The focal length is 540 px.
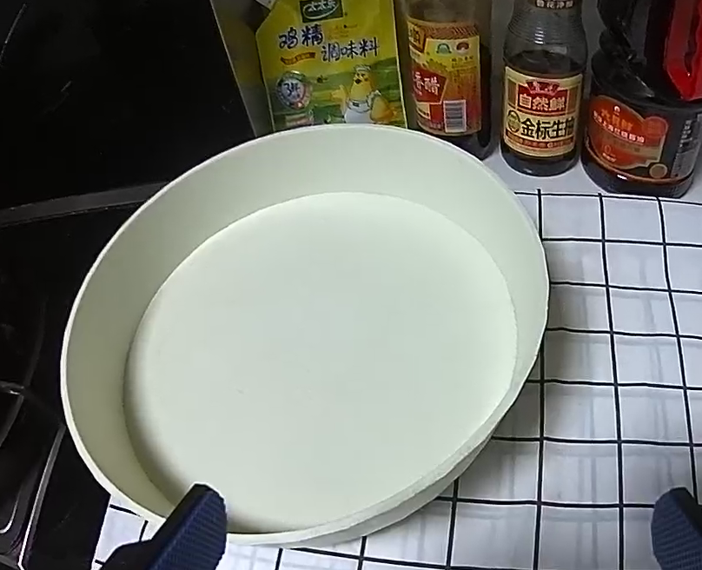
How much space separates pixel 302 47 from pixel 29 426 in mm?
374

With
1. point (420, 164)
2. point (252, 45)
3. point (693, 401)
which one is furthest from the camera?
point (252, 45)

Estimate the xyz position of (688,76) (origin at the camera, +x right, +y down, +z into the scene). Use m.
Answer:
(0.225, -0.154, 0.296)

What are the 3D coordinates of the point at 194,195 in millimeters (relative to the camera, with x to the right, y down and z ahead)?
(-119, -68, 386)

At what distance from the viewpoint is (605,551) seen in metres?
0.231

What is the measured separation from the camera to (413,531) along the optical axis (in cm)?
26.3

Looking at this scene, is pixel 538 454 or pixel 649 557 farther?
pixel 538 454

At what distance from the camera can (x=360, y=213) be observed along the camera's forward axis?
39.3 centimetres

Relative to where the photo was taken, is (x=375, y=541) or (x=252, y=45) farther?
(x=252, y=45)

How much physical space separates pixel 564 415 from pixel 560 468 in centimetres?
3.4

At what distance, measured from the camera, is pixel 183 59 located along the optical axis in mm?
401

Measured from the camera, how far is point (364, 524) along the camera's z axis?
0.205 m

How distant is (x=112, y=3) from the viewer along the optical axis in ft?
1.185

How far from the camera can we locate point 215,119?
444 millimetres

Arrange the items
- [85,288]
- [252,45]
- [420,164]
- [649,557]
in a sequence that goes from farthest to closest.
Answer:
[252,45] → [420,164] → [85,288] → [649,557]

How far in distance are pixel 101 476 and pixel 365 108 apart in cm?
35.8

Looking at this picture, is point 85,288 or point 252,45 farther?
point 252,45

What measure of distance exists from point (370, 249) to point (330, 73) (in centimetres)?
18.4

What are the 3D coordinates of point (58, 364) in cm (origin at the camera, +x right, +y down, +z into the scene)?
(-23.5, 5.5, 37.5)

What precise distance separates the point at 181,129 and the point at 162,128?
2.1 centimetres

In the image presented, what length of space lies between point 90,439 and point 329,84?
34.3 centimetres

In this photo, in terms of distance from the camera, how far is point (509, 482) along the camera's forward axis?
26.9 centimetres

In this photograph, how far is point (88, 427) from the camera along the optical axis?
0.268m
